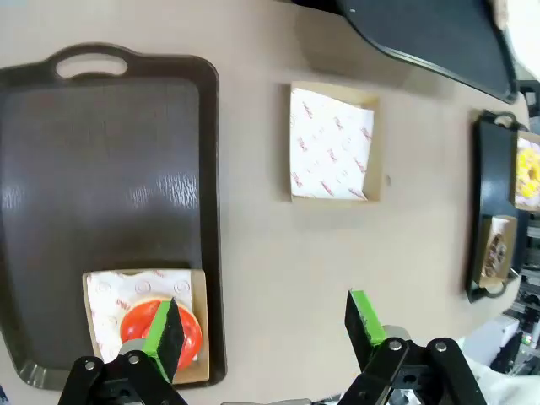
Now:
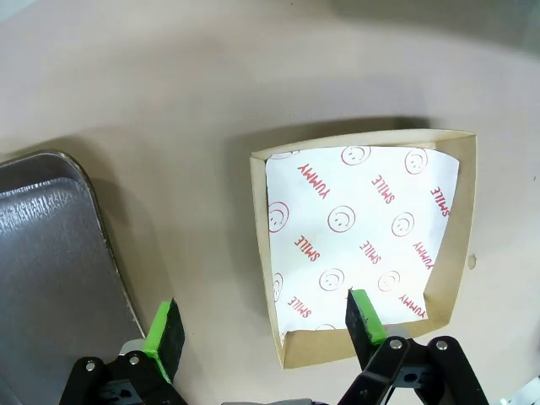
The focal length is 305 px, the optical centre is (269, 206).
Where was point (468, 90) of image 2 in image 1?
[378, 88]
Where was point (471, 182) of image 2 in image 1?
[379, 120]
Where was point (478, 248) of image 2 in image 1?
[390, 172]
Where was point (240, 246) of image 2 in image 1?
[270, 136]
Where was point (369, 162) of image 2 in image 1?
[332, 107]
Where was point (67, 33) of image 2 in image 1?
[203, 14]
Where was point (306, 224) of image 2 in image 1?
[303, 131]
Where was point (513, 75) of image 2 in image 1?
[403, 85]
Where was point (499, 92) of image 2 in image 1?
[395, 92]
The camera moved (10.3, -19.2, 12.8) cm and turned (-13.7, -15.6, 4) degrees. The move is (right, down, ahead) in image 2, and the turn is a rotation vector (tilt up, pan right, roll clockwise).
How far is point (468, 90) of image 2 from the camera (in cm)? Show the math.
Same point in image 1: (378, 88)
Lens distortion: too large to triangulate
Estimated depth ≈ 16.7 cm
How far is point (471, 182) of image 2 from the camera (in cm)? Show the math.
Same point in image 1: (379, 120)
Lens distortion: too large to triangulate
Estimated depth ≈ 15.6 cm
